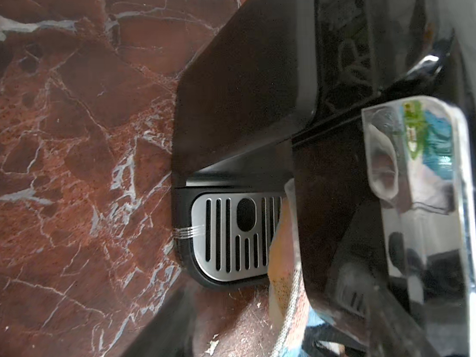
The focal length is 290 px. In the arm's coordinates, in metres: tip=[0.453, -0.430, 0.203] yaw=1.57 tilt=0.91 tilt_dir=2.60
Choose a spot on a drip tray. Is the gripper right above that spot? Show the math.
Drip tray: at (236, 232)
Spot straight below the gripper: (159, 254)
Gap right in the image ≈ 0.058 m
Gap up in the image ≈ 0.016 m
Image right, in the arm's axes = (cos(yaw), sin(yaw)) = (cos(1.57), sin(1.57)) = (0.001, 1.000)
Image up, in the arm's axes = (-sin(yaw), cos(yaw)) = (-1.000, 0.001)
Move = gap right * image right + gap up * image up = 0.058 * (0.001, 1.000) + 0.016 * (-1.000, 0.001) = (-0.016, 0.058) m
Goal = tip + move = (0.453, -0.430) + (-0.016, 0.058) = (0.437, -0.372) m
Distance to move = sqrt((-0.016)^2 + 0.058^2) = 0.060 m
Lined up (within 0.02 m)? 0.060 >= 0.02, so no
